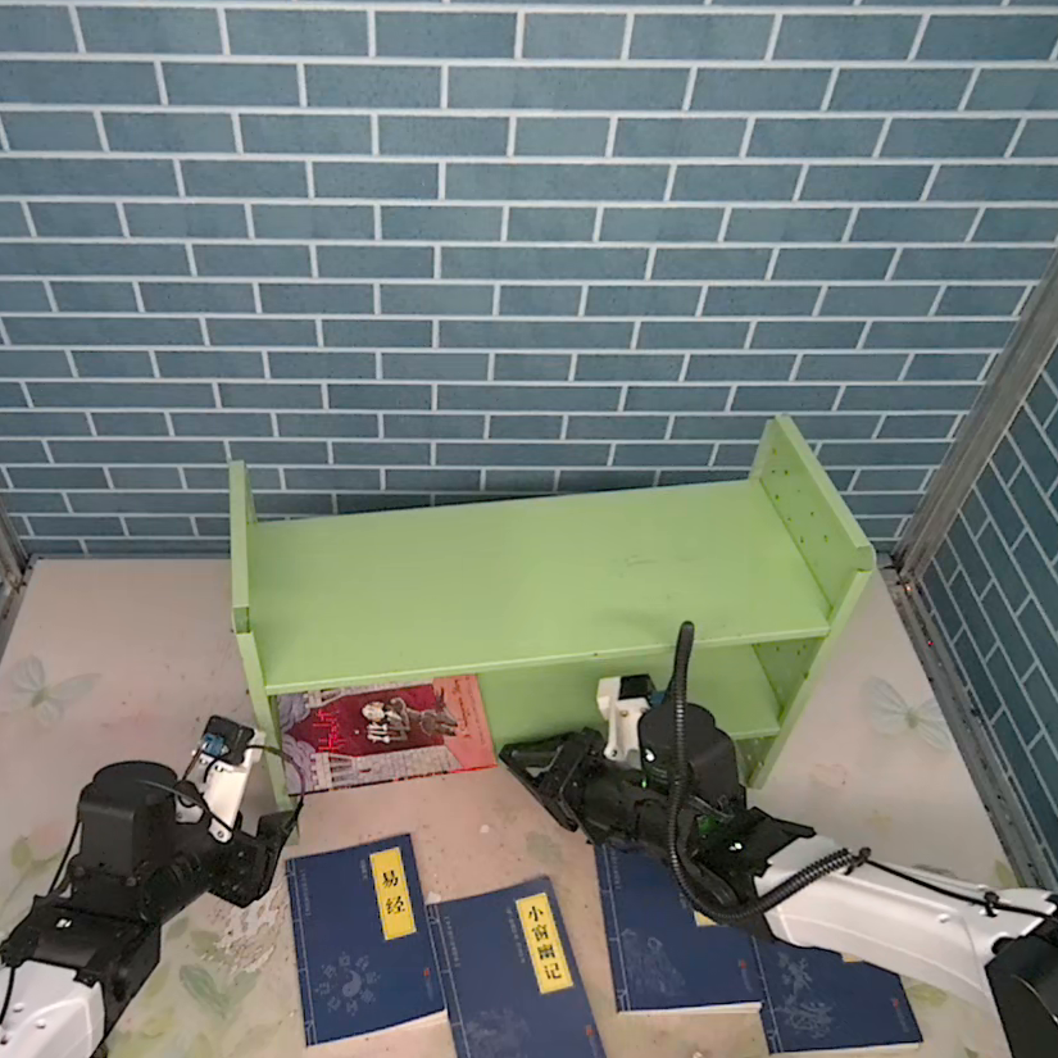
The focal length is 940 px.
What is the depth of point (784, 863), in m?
0.650
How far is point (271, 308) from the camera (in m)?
1.006
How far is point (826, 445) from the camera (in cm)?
115.3
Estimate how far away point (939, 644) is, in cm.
122.3
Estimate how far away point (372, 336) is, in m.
1.038
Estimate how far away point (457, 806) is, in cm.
102.1
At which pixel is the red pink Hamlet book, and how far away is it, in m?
(354, 735), 0.908 m
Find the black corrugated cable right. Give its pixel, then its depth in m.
(748, 904), 0.658 m
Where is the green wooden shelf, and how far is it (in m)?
(532, 595), 0.837 m
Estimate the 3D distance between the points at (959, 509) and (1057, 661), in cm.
27.1
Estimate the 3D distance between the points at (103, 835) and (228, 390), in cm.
62.4
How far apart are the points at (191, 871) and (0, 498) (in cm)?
71.5
